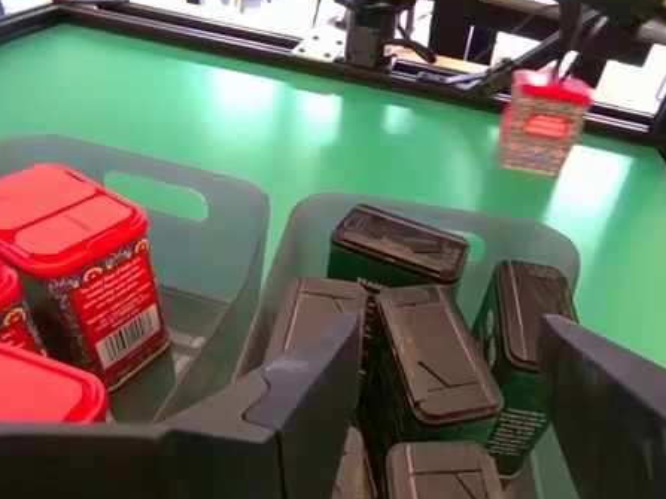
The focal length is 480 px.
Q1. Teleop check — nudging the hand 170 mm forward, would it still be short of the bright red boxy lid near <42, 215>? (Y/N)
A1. N

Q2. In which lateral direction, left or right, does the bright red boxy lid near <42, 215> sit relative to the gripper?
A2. left

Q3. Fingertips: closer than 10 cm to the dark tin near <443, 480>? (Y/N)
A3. Y

